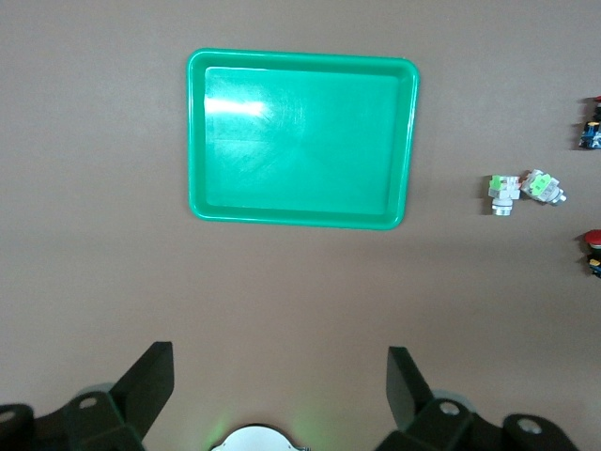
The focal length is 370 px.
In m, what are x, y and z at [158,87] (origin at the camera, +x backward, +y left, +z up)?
(-0.550, 0.221, 0.215)

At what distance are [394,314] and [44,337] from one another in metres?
0.631

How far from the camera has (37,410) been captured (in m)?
0.691

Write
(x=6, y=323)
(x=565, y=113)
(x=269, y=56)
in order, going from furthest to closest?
(x=6, y=323), (x=565, y=113), (x=269, y=56)

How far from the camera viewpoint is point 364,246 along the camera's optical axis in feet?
1.994

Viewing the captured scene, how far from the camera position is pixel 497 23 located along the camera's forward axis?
20.64 inches

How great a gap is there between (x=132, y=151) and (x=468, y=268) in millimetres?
583

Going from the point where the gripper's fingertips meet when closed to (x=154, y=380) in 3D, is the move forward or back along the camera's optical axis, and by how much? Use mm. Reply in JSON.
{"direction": "back", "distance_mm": 32}

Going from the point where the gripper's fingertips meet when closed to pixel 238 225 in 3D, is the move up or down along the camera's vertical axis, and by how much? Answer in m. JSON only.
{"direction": "up", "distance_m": 0.068}

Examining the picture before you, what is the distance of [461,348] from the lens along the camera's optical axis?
2.139 ft

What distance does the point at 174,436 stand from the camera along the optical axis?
2.311 ft

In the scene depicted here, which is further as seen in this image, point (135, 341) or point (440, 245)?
point (135, 341)

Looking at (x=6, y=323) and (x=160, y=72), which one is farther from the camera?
(x=6, y=323)

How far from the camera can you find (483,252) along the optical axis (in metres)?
0.609

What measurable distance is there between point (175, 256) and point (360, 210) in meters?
0.319

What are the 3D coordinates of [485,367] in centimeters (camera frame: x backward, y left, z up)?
(-66.1, -33.2, -25.3)

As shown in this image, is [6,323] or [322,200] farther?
[6,323]

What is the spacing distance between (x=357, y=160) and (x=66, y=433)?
20.72 inches

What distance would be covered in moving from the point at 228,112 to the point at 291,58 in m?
0.124

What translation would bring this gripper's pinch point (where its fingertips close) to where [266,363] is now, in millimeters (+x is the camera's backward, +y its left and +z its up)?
(-498, 58, -181)

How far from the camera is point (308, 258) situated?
0.613 meters

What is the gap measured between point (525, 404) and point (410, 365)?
72.1 centimetres

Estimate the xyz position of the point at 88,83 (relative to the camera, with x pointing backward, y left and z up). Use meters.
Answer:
(-0.549, 0.327, 0.223)

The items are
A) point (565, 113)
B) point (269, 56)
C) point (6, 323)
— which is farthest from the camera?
point (6, 323)

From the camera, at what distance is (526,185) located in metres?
0.563

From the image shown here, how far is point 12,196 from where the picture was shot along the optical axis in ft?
1.940

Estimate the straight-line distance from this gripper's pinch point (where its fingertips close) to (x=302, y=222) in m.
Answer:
0.416
